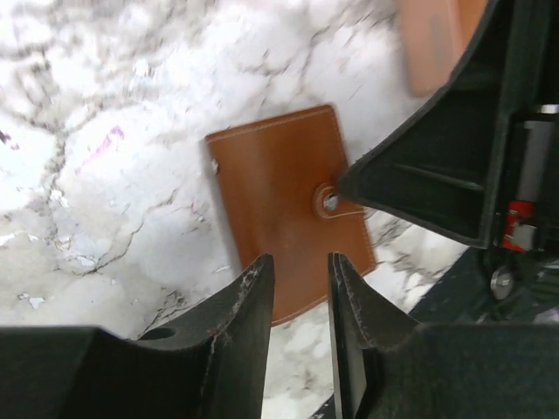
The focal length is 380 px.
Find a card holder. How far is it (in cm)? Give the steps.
Position in the image: (280, 163)
Endpoints: (267, 120), (321, 301)
Size in the image = sqrt((321 - 267)^2 + (301 - 120)^2) = 189 px
Physical size: about 10.3 cm
Depth = focal length * physical size / size in the image = 380 * 10.3 / 189 = 20.7 cm
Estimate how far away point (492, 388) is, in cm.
3.1
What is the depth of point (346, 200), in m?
0.218
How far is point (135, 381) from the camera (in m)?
0.041
